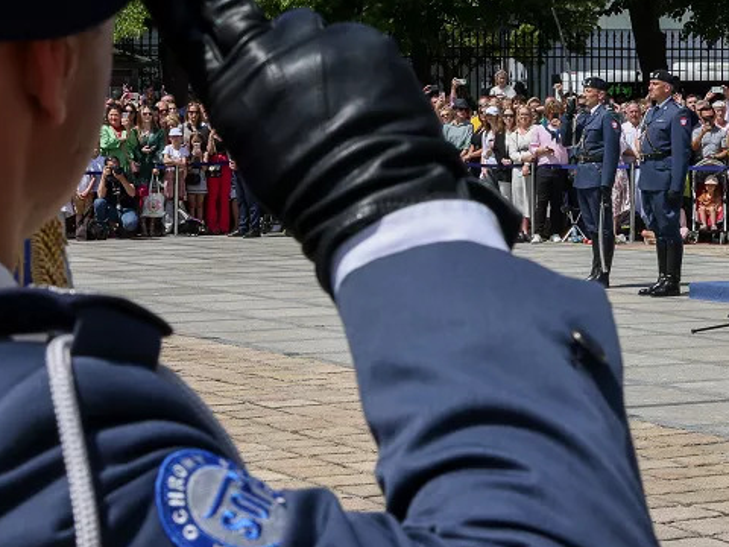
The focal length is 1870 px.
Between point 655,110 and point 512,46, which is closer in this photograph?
point 655,110

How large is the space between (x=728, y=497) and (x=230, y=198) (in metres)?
18.1

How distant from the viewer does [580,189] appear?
18.4 m

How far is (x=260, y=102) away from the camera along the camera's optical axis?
115 cm

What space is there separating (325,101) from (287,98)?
2 centimetres

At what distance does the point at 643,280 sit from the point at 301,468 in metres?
10.7

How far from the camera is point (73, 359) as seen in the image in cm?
106

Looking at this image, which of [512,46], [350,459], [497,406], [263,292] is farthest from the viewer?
[512,46]

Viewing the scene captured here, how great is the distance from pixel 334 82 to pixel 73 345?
0.23 metres

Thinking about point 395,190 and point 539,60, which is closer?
point 395,190

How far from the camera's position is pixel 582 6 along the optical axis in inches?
1407

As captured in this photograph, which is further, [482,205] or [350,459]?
[350,459]

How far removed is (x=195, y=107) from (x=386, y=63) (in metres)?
22.8

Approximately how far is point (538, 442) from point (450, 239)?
16 centimetres

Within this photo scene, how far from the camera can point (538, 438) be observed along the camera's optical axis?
3.41 ft

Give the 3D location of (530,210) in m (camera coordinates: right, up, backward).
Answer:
(2.09, 0.79, -23.50)

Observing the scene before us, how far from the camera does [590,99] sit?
736 inches

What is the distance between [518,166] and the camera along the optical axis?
77.2ft

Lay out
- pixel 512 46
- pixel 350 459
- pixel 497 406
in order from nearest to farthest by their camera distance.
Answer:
pixel 497 406 < pixel 350 459 < pixel 512 46

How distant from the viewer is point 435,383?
1.06 meters

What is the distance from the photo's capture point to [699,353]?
1206cm

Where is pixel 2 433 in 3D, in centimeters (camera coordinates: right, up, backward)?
(-19, -8, -101)

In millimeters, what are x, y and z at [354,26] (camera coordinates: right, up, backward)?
(-6, 157, -1186)
